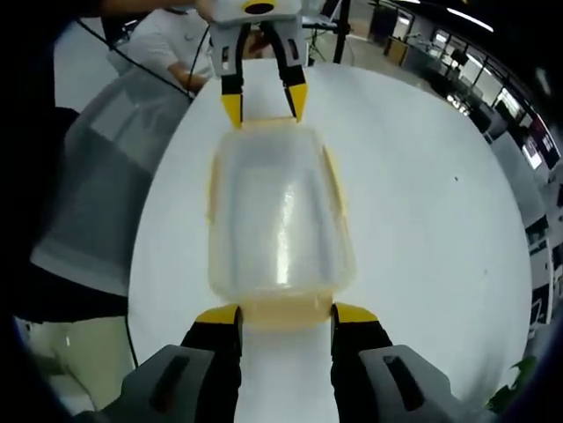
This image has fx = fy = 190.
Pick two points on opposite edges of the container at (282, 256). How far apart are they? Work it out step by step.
True size ~ 15.7 cm
Edges: (210, 223), (346, 223)
Size in the image = 346 - 210 = 136 px
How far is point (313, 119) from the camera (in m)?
0.307
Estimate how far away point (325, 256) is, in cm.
18.4
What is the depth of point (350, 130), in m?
0.300
